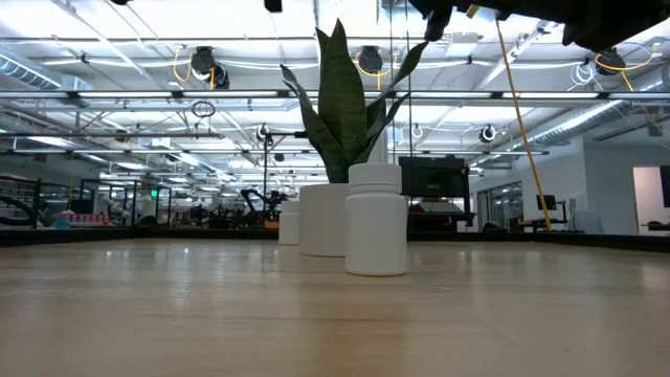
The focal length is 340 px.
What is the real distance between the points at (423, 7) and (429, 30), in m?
0.035
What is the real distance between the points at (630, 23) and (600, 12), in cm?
3.4
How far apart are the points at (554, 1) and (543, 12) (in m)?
0.013
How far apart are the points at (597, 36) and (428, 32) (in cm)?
16.7
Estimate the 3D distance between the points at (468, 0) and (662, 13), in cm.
17.2
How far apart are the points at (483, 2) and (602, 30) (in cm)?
12.1
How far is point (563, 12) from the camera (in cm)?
32.3
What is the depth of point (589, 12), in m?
0.307
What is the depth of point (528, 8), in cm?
33.0
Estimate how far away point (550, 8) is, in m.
0.323
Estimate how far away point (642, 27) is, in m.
0.322
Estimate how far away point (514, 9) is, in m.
0.337
